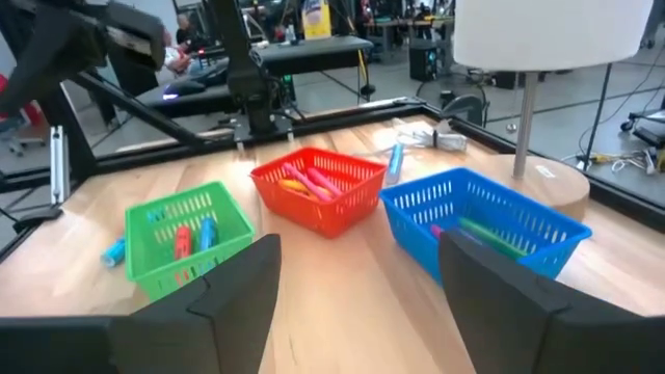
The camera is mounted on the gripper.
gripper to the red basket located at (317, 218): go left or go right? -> left
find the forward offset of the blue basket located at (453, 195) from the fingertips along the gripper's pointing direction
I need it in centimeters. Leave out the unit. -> 26.3
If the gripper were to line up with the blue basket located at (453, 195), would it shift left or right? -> right
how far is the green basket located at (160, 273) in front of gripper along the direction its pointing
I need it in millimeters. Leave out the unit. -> 143
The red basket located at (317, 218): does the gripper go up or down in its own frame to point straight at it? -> down
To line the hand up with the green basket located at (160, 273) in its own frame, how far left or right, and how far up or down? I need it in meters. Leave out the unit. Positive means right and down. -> (-0.153, 0.110)
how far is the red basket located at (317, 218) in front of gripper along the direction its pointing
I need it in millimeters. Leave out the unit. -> 249
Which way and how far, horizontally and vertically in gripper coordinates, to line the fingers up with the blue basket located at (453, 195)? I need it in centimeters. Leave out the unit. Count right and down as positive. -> (13.2, 8.7)
